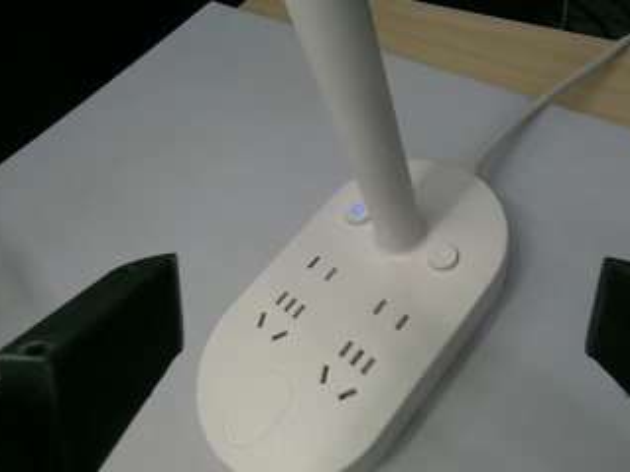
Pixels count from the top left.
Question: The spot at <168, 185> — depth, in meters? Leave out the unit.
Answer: 0.35

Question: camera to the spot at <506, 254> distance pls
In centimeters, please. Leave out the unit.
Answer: 19

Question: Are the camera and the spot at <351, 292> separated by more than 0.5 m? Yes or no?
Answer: No.

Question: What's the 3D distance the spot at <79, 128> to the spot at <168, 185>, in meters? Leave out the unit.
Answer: 0.17

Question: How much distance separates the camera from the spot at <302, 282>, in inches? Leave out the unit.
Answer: 8

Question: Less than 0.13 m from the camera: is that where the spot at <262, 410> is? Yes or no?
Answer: No.

